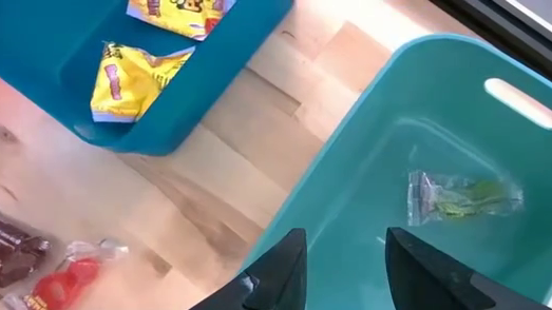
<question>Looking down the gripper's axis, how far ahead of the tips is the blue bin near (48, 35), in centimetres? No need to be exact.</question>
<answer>16 cm</answer>
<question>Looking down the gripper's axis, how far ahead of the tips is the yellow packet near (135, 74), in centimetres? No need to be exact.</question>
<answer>15 cm</answer>
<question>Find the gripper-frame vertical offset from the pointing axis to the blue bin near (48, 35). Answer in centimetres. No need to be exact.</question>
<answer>up 7 cm</answer>
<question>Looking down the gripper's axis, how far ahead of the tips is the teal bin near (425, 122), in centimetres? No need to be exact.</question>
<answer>14 cm</answer>
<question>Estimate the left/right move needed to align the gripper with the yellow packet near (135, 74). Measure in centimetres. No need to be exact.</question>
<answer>left 14 cm</answer>
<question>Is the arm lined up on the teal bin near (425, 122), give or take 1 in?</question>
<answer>no</answer>
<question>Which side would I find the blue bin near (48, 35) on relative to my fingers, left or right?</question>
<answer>left</answer>
